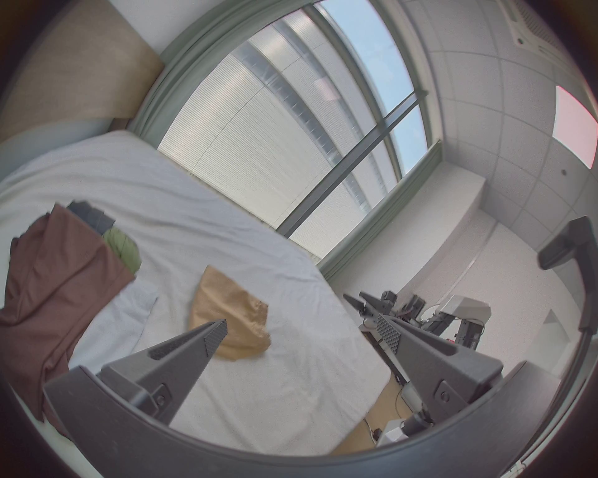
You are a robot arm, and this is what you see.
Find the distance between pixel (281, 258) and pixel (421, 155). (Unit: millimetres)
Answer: 2653 millimetres
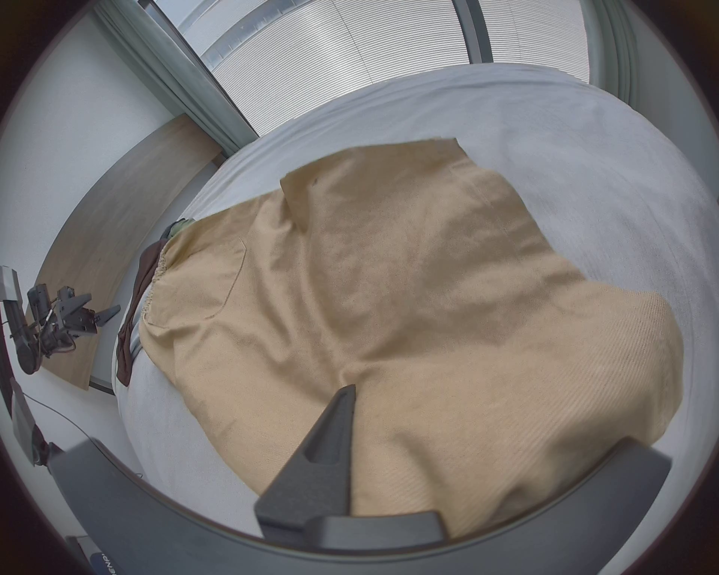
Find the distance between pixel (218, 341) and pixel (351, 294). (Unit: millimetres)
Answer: 126 millimetres
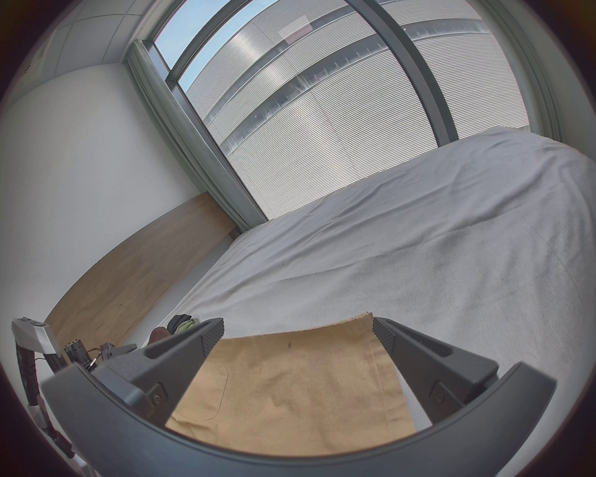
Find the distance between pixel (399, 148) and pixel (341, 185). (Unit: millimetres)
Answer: 437 millimetres
